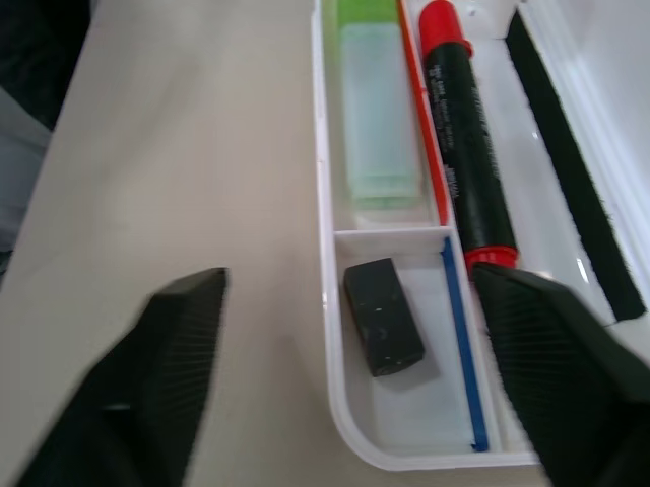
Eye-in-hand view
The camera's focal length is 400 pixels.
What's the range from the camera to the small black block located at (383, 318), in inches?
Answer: 4.6 inches
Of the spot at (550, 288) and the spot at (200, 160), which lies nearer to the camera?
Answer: The spot at (550, 288)
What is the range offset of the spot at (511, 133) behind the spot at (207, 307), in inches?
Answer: 2.6 inches
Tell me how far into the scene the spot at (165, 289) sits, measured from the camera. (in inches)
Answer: 3.2 inches
